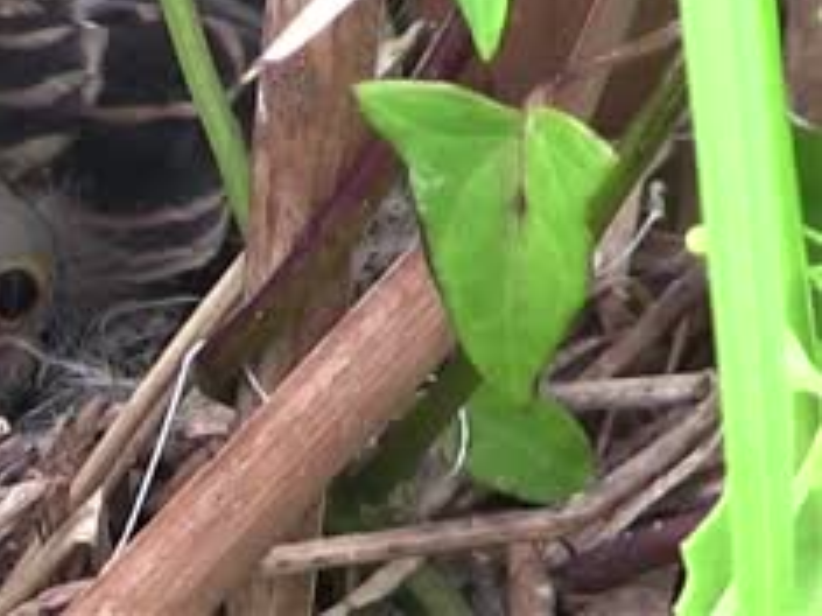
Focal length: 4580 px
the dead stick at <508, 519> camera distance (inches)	14.9
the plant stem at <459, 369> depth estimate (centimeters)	37.3
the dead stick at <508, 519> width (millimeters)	3
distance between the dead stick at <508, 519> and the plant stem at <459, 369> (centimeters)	1.4
